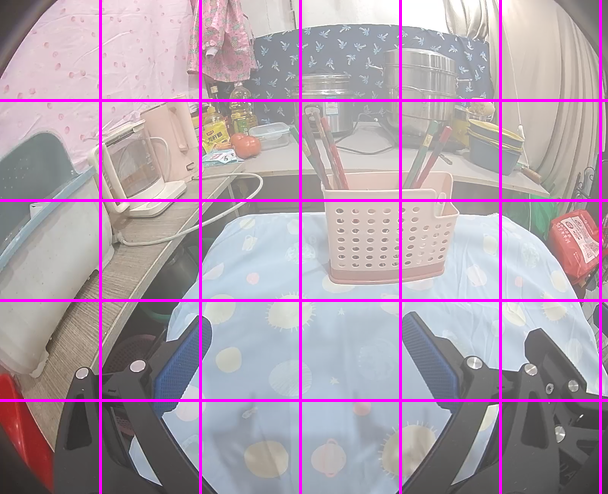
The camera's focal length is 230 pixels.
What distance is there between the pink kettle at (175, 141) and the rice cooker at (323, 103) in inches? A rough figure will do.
21 inches

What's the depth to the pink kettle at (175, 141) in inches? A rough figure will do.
19 inches

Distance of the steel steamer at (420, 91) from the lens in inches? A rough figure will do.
22 inches

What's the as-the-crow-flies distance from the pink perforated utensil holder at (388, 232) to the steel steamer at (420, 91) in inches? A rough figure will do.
24 inches

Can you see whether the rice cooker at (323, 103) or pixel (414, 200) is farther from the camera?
the rice cooker at (323, 103)

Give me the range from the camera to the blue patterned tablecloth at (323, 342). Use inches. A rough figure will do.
11 inches

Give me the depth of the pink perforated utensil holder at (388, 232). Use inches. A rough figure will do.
11 inches

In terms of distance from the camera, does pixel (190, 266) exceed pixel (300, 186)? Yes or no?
no

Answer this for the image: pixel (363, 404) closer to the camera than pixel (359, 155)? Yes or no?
yes

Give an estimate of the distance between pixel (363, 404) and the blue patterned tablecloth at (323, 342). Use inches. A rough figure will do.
4 inches

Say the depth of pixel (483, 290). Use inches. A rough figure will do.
11 inches

